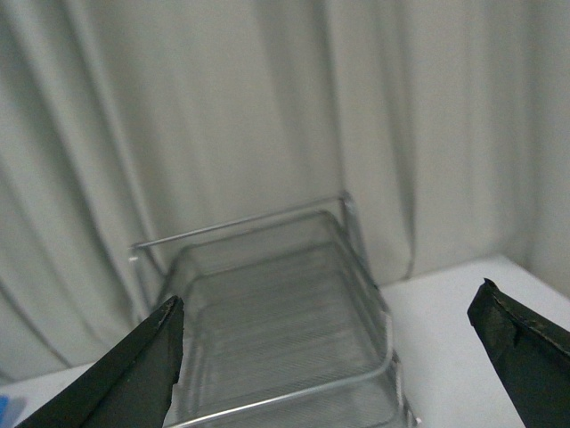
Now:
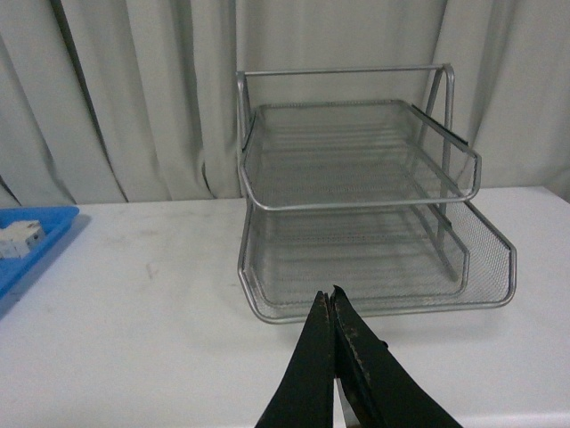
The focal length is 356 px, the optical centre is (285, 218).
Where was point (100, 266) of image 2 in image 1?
out of view
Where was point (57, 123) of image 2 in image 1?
out of view
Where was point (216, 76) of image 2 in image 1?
[125, 236]
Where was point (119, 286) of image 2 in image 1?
out of view
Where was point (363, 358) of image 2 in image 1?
on the gripper
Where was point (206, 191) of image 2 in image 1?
hidden
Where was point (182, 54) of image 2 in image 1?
[87, 222]
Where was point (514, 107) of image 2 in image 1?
[441, 194]
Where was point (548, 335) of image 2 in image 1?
out of view
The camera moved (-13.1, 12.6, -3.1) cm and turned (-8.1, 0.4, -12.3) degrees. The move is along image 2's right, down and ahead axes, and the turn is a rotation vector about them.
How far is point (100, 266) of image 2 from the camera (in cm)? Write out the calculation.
Same point in image 1: out of view, so can't triangulate
Depth ≈ 54.8 cm
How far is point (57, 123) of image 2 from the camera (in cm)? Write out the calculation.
Same point in image 1: out of view, so can't triangulate
Depth ≈ 61.2 cm
